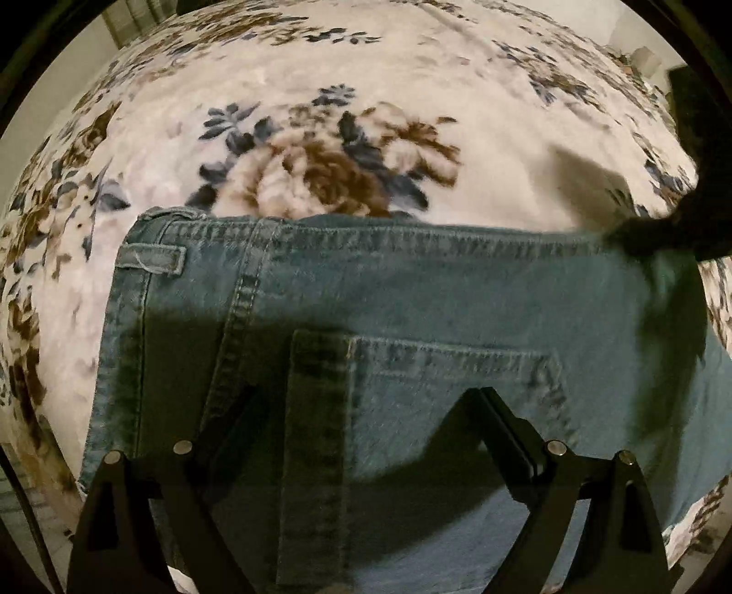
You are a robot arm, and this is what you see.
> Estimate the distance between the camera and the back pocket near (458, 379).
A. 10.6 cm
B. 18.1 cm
A.
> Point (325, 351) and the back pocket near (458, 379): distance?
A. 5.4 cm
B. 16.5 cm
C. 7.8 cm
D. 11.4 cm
A.
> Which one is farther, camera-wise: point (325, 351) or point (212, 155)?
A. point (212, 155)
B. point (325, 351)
A.
